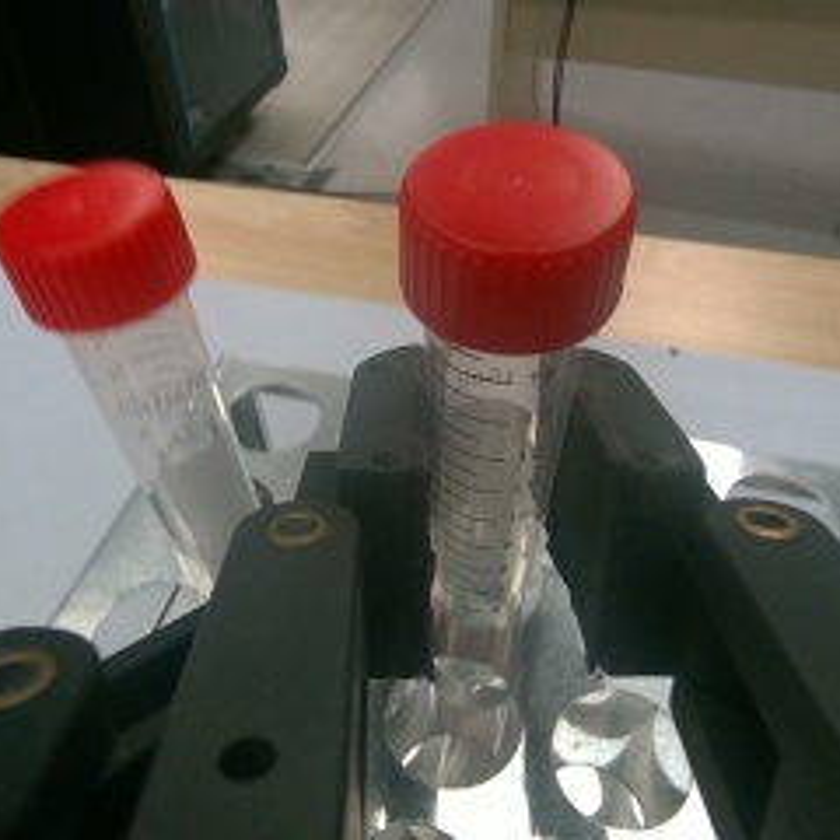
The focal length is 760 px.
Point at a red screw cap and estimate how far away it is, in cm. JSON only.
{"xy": [519, 194], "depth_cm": 5.7}
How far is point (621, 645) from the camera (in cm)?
8.2
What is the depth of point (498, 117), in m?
1.423
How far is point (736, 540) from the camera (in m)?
0.070
